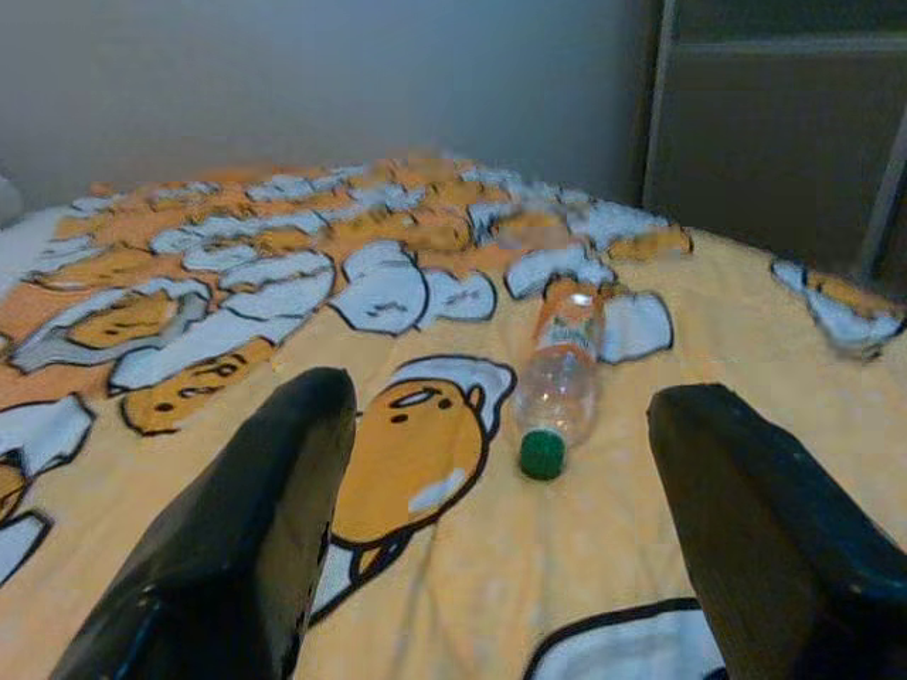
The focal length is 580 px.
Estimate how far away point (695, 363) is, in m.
0.469
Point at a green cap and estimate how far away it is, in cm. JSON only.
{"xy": [543, 446], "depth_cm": 37.3}
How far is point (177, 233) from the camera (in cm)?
89.5
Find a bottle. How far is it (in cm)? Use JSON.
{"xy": [556, 397], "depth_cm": 42.8}
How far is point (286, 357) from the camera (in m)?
0.501
